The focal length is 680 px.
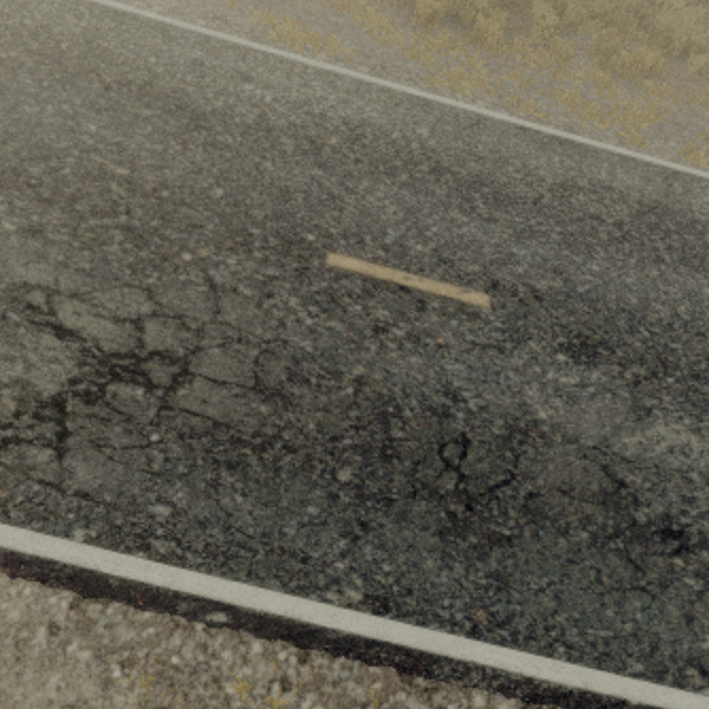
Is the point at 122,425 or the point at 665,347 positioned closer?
the point at 122,425

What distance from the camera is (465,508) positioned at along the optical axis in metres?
5.86

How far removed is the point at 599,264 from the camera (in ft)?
26.8

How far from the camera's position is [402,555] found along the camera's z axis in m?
5.49

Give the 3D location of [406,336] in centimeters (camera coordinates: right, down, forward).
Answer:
(50, -14, 684)

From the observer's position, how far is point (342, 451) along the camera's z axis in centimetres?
592

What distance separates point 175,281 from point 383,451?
2.60 meters

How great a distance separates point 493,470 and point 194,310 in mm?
3148

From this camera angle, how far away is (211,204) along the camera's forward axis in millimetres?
7328

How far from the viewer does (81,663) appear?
460 cm

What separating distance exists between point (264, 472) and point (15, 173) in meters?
4.13

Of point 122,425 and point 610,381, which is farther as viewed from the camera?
point 610,381

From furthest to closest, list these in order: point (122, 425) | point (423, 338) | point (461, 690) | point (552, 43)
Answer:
point (552, 43), point (423, 338), point (122, 425), point (461, 690)

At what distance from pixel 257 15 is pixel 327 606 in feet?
28.1

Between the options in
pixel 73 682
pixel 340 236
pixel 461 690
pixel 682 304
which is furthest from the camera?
pixel 682 304

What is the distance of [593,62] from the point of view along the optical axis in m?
11.6

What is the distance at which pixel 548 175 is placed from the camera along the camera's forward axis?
29.9ft

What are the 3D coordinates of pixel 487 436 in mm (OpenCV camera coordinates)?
(1215, 789, 6342)

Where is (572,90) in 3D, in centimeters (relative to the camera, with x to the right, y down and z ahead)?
(323, -389, 1094)

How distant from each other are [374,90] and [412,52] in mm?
1376

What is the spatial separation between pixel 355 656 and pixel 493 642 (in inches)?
44.0

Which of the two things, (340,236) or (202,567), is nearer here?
(202,567)

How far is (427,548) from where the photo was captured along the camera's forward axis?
5.57 m
